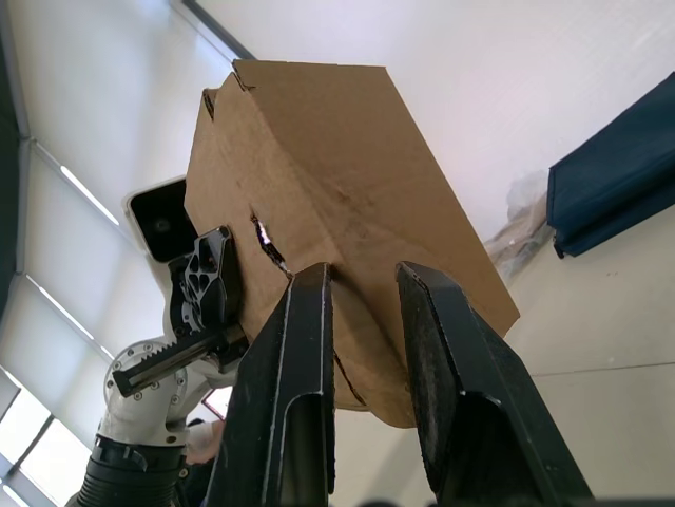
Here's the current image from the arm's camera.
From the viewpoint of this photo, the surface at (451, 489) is 0.066 metres away.
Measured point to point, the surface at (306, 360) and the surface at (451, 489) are 0.032 metres apart.
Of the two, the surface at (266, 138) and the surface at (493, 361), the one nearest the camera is the surface at (493, 361).
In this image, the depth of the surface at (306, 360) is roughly 0.064 metres.
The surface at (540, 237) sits 0.562 metres from the camera.
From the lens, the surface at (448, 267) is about 0.128 metres away.
